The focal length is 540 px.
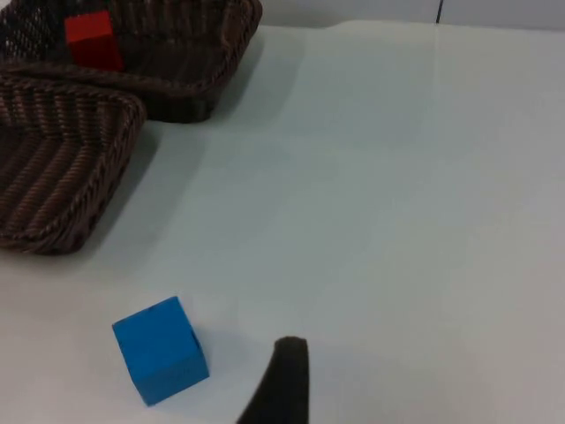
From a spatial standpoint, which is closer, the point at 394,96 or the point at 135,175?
the point at 135,175

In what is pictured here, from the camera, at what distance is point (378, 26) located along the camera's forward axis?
2.328 feet

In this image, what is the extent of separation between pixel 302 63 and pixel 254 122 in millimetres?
122

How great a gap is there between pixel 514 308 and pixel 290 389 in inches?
15.53

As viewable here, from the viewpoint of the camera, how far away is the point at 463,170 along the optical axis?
539mm

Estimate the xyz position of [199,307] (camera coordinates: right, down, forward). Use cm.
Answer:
(-6.7, 6.7, 44.5)

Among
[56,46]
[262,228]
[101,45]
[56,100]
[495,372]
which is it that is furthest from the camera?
[56,46]

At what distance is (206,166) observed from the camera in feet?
1.81

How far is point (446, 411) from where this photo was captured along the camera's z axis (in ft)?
1.26

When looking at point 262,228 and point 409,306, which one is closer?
point 409,306

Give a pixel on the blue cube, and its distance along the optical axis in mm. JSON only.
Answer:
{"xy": [160, 349], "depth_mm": 371}

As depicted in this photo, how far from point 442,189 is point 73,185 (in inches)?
13.97

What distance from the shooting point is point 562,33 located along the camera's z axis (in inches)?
27.09

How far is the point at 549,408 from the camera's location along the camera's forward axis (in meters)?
0.39

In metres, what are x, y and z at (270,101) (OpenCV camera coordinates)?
(-0.012, -0.145, 0.617)

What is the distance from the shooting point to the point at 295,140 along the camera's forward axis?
0.57 meters

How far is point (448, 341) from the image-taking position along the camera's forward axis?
42.0 centimetres

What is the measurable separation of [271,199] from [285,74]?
202 millimetres
